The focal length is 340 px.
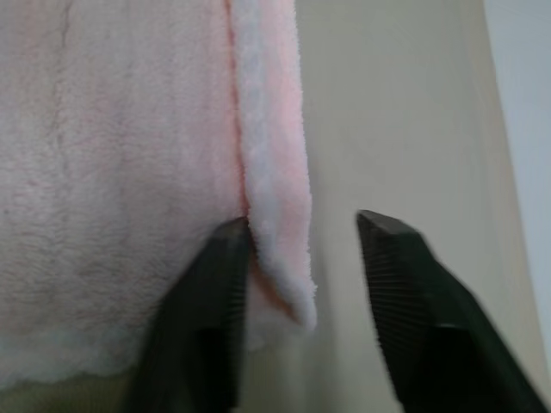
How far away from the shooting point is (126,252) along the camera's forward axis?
0.256 feet

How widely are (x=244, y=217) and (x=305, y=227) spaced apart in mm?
17

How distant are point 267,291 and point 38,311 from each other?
0.05 metres

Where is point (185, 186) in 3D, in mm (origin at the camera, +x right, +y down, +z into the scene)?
(-22, -4, 86)

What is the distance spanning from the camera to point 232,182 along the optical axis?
0.09 meters

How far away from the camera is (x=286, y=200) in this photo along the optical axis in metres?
0.09

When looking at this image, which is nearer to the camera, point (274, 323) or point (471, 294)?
point (471, 294)

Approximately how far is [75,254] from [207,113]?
0.154 feet

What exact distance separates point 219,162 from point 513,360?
76 millimetres

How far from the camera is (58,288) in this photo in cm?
7.1

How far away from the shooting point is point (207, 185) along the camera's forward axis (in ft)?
0.29

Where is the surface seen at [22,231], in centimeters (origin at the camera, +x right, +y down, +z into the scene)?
(-5.2, 0.6, 6.9)

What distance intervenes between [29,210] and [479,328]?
3.61 inches

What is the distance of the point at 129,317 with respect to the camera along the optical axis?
7.5 centimetres

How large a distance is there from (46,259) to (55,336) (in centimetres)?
1.7

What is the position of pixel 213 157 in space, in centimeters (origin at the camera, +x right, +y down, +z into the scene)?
(-1.6, -1.2, 9.0)

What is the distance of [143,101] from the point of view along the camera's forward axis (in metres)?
0.08

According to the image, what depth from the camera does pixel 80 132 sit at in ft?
0.25

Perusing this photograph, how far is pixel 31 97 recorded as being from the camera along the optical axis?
74mm
